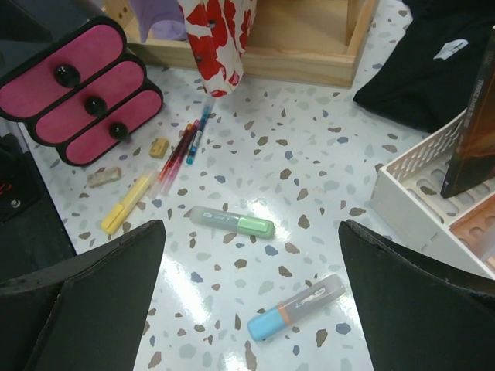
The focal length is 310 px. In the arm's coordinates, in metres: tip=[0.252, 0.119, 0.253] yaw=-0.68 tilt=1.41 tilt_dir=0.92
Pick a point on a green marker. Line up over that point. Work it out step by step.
Green marker: pixel (250, 226)
Going straight down, the gripper lands at: (294, 305)
Offset right in the picture ≈ -0.050 m
Offset up in the picture ≈ 0.102 m
Picture right, in the arm's axes = (cos(yaw), sin(yaw)) = (cos(-0.68), sin(-0.68)) = (0.778, -0.629)
Picture up, in the arm's axes = (-sin(yaw), cos(yaw)) = (0.629, 0.778)
Move = offset right × picture right + offset up × picture up = -0.050 × (0.778, -0.629) + 0.102 × (0.629, 0.778) = (0.025, 0.111) m
Goal = tip + move = (0.252, 0.119) + (0.025, 0.111) = (0.277, 0.230) m
Length of the move = √(0.025² + 0.111²) = 0.114 m
Lined up to begin with (within 0.02 m)? 0.114 ≥ 0.02, so no
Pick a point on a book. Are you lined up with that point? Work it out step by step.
Book: pixel (472, 166)
Going straight down, the gripper lands at: (294, 305)
Offset right in the picture ≈ 0.210 m
Offset up in the picture ≈ 0.129 m
Picture right, in the arm's axes = (cos(yaw), sin(yaw)) = (cos(-0.68), sin(-0.68)) = (0.778, -0.629)
Picture up, in the arm's axes = (-sin(yaw), cos(yaw)) = (0.629, 0.778)
Move = offset right × picture right + offset up × picture up = 0.210 × (0.778, -0.629) + 0.129 × (0.629, 0.778) = (0.245, -0.032) m
Goal = tip + move = (0.252, 0.119) + (0.245, -0.032) = (0.497, 0.087) m
Length of the move = √(0.245² + (-0.032)²) = 0.247 m
Lined up (within 0.02 m)? 0.247 ≥ 0.02, so no
